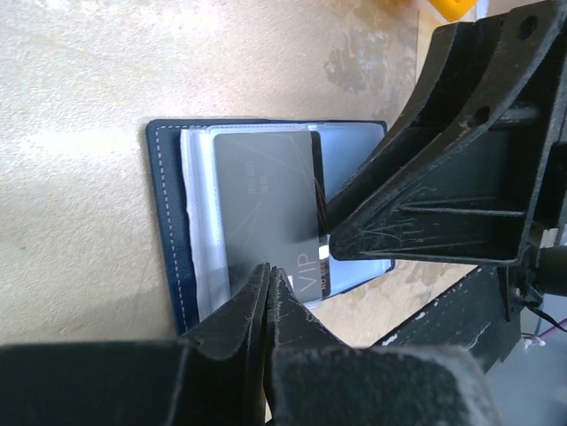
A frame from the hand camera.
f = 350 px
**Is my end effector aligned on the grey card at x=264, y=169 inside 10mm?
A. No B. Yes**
A.

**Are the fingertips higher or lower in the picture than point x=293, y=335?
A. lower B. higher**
B.

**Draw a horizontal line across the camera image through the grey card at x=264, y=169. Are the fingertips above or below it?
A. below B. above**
A.

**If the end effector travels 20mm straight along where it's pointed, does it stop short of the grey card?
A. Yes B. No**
A.

